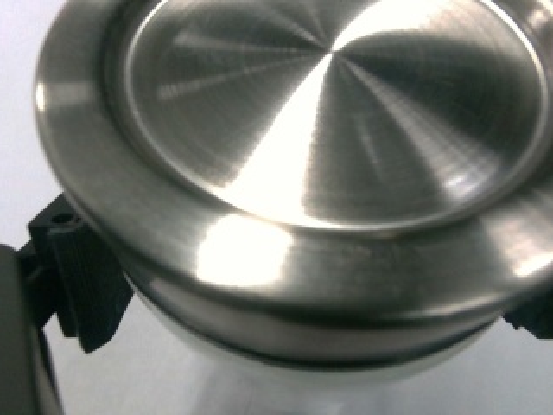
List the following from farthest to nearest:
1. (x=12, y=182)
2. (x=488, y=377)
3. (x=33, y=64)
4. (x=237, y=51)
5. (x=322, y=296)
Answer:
1. (x=33, y=64)
2. (x=12, y=182)
3. (x=488, y=377)
4. (x=237, y=51)
5. (x=322, y=296)

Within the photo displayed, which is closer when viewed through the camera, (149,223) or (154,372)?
(149,223)

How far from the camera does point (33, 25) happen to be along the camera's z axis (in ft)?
0.89

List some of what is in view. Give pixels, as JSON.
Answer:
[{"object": "lid", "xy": [336, 147]}]

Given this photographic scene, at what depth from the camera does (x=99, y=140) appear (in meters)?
0.06

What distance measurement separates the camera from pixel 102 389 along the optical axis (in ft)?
0.48

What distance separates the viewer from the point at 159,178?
0.192 ft

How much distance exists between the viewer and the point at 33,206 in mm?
192

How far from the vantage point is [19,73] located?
9.64 inches

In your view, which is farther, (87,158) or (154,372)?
(154,372)

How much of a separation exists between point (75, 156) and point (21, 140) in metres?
0.19

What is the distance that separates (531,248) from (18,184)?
0.23 metres

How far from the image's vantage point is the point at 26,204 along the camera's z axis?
193 mm

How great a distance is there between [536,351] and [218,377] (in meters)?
0.13

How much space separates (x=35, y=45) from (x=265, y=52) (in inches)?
10.38

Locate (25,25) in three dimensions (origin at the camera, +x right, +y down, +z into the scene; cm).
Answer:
(-18.3, -13.2, 27.1)

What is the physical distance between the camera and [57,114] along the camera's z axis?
0.06 m

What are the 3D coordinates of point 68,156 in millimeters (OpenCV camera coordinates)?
(-34, -8, 61)
